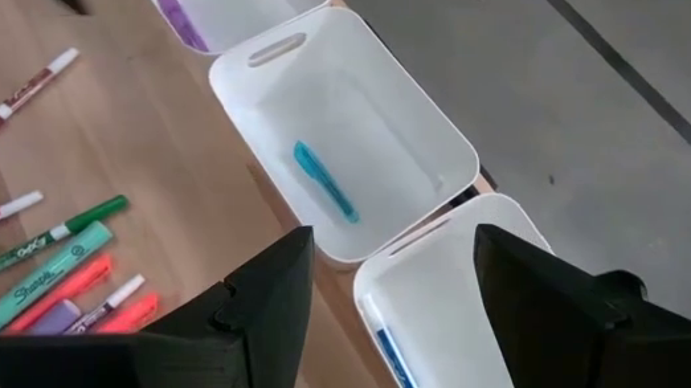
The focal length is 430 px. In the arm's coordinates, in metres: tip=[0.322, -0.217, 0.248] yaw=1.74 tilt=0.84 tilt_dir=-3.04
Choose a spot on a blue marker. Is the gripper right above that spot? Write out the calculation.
Blue marker: at (307, 160)
Spot straight below the gripper: (348, 340)
Gap right in the picture ~ -0.039 m
Gap up in the picture ~ 0.148 m
Picture right, in the arm's axes = (cos(yaw), sin(yaw)) = (cos(1.74), sin(1.74)) = (-0.168, 0.986)
Picture up, in the arm's axes = (-sin(yaw), cos(yaw)) = (-0.986, -0.168)
Move = gap right * picture right + gap up * picture up = -0.039 * (-0.168, 0.986) + 0.148 * (-0.986, -0.168) = (-0.139, -0.063) m
Target = tip + move = (0.322, -0.217) + (-0.139, -0.063) = (0.183, -0.280) m
Length of the move = sqrt((-0.139)**2 + (-0.063)**2) = 0.153 m
Lined up (within 0.02 m)? 0.153 >= 0.02, so no
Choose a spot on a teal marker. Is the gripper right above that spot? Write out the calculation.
Teal marker: at (95, 235)
Spot straight below the gripper: (348, 340)
Gap right in the picture ~ -0.205 m
Gap up in the picture ~ 0.076 m
Picture right, in the arm's axes = (cos(yaw), sin(yaw)) = (cos(1.74), sin(1.74)) = (-0.168, 0.986)
Picture up, in the arm's axes = (-sin(yaw), cos(yaw)) = (-0.986, -0.168)
Move = gap right * picture right + gap up * picture up = -0.205 * (-0.168, 0.986) + 0.076 * (-0.986, -0.168) = (-0.040, -0.215) m
Target = tip + move = (0.322, -0.217) + (-0.040, -0.215) = (0.282, -0.432) m
Length of the move = sqrt((-0.040)**2 + (-0.215)**2) = 0.219 m
Lined up (within 0.02 m)? 0.219 >= 0.02, so no
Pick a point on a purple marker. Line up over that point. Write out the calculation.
Purple marker: at (57, 319)
Spot straight below the gripper: (348, 340)
Gap right in the picture ~ -0.214 m
Gap up in the picture ~ 0.010 m
Picture right, in the arm's axes = (cos(yaw), sin(yaw)) = (cos(1.74), sin(1.74)) = (-0.168, 0.986)
Picture up, in the arm's axes = (-sin(yaw), cos(yaw)) = (-0.986, -0.168)
Move = gap right * picture right + gap up * picture up = -0.214 * (-0.168, 0.986) + 0.010 * (-0.986, -0.168) = (0.026, -0.213) m
Target = tip + move = (0.322, -0.217) + (0.026, -0.213) = (0.348, -0.430) m
Length of the move = sqrt(0.026**2 + (-0.213)**2) = 0.215 m
Already lined up (within 0.02 m)? 0.215 >= 0.02, so no
